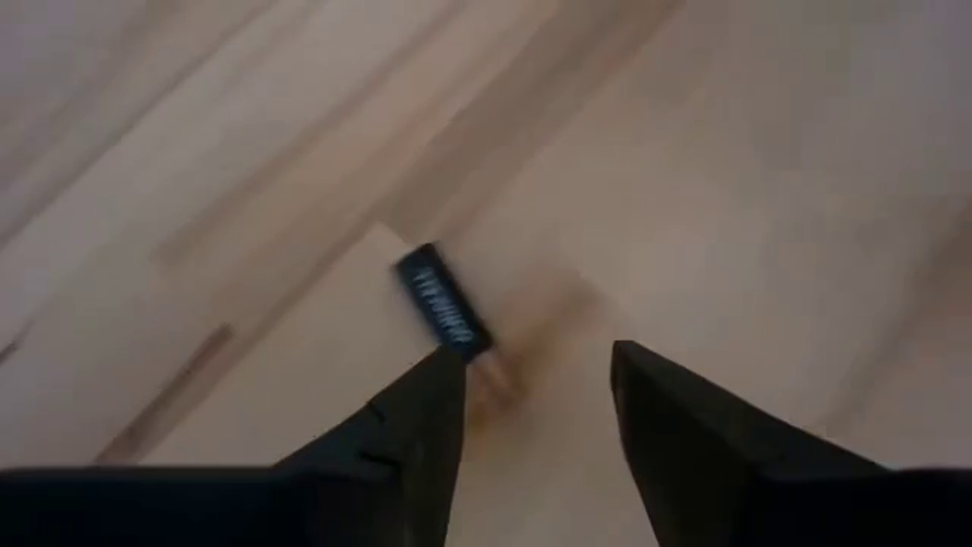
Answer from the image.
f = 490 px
The true length of the black battery, not its pixel size, is 0.032 m.
The real-world width of the black battery is close to 0.012 m.
